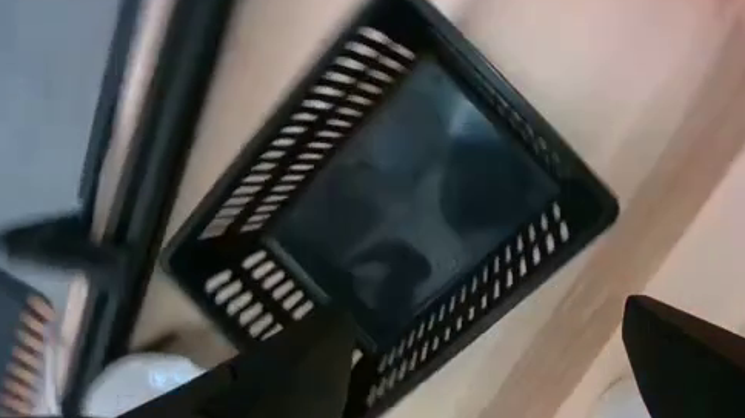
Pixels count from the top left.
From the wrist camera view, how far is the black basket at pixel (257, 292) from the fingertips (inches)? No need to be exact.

6 inches.

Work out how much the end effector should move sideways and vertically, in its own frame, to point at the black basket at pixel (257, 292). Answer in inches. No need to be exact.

Left: 4 inches, then down: 2 inches.

